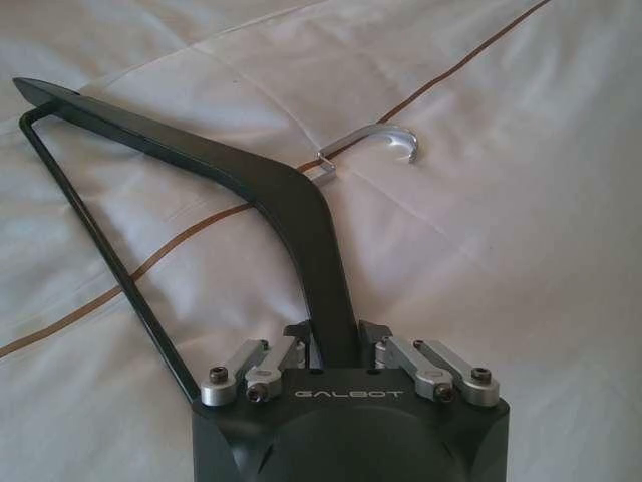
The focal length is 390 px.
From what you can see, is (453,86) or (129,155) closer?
(129,155)

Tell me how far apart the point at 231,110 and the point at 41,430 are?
236 mm

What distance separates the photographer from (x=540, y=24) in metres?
0.39

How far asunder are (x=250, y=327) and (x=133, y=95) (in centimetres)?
21.6

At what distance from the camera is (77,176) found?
27.6 centimetres

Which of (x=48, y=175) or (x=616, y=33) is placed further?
(x=616, y=33)

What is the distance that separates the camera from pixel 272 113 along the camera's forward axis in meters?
0.31

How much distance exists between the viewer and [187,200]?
263 mm

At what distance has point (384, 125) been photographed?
0.31 m

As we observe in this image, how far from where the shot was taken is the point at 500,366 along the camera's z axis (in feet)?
0.69

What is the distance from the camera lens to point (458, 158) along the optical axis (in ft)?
0.96

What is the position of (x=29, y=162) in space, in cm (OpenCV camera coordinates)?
(-20.7, -5.9, 28.0)

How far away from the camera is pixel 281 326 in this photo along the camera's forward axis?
22.3 cm

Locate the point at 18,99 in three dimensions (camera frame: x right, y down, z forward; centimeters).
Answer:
(-24.5, -11.8, 31.9)

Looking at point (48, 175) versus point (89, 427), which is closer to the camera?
point (89, 427)

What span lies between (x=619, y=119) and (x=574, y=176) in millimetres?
80

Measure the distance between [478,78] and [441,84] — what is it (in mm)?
34
